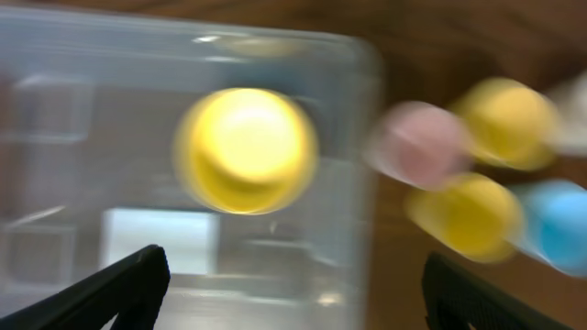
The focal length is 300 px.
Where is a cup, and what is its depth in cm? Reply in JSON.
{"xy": [246, 148], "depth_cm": 29.7}
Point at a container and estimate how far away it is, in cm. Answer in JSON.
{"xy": [93, 120], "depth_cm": 34.6}
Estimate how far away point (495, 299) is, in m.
0.064
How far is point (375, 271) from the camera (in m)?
0.354
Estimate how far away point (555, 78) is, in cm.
36.7
